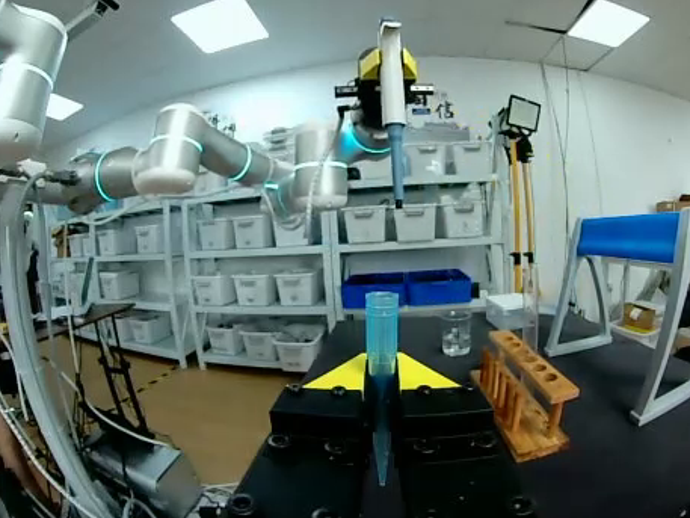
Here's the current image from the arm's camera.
Give the depth of the spot at pixel (592, 210) relative to the camera.
A. 2.29 meters
B. 4.38 meters
Answer: A. 2.29 meters
Give the depth of the spot at pixel (560, 345) relative to the camera.
A. 0.51 meters
B. 0.28 meters
C. 0.16 meters
D. 0.09 meters
Answer: A. 0.51 meters
Give the depth of the spot at pixel (314, 333) relative to the camera.
A. 3.38 meters
B. 4.92 meters
C. 1.59 meters
D. 2.32 meters
Answer: D. 2.32 meters
Give the depth of the spot at pixel (583, 132) relative to the camera.
A. 3.83 meters
B. 2.24 meters
Answer: B. 2.24 meters
Give the depth of the spot at pixel (261, 304) relative to the camera.
A. 4.24 meters
B. 2.26 meters
C. 1.21 meters
Answer: B. 2.26 meters
Give the depth of the spot at pixel (536, 248) relative to the camera.
A. 1.13 meters
B. 2.40 meters
Answer: B. 2.40 meters
